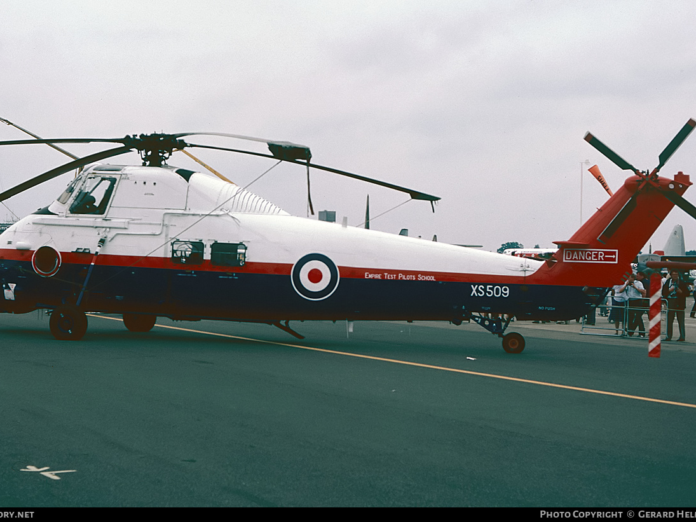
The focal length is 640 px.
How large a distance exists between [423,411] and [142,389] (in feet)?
12.4

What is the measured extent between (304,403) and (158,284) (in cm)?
707

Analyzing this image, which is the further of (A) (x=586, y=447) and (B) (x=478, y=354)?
(B) (x=478, y=354)

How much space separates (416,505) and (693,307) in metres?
33.7

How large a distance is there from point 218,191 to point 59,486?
10.2 meters

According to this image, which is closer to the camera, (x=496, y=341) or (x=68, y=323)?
(x=68, y=323)

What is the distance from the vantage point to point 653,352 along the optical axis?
1424 centimetres

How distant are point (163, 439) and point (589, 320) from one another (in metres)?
21.9

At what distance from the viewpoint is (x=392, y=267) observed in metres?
13.7

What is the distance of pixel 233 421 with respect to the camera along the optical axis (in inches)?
278

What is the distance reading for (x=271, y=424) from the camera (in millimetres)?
7006

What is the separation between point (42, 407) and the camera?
7.40 meters

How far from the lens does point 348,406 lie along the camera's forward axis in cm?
806

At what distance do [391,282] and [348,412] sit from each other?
20.2 ft

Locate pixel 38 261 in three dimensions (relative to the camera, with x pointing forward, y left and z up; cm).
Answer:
(1424, 694, -1)

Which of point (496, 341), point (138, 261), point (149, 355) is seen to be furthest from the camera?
point (496, 341)

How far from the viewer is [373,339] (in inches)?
645

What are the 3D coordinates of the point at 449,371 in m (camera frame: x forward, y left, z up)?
(11.13, -1.75, -1.92)

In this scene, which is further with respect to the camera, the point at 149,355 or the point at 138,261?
the point at 138,261

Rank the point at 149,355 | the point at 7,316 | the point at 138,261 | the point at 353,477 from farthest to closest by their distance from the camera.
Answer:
the point at 7,316 → the point at 138,261 → the point at 149,355 → the point at 353,477

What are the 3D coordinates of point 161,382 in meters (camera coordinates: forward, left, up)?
(9.17, 2.69, -1.75)

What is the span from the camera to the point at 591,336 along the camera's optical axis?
67.4ft

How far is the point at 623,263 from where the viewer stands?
13.4m
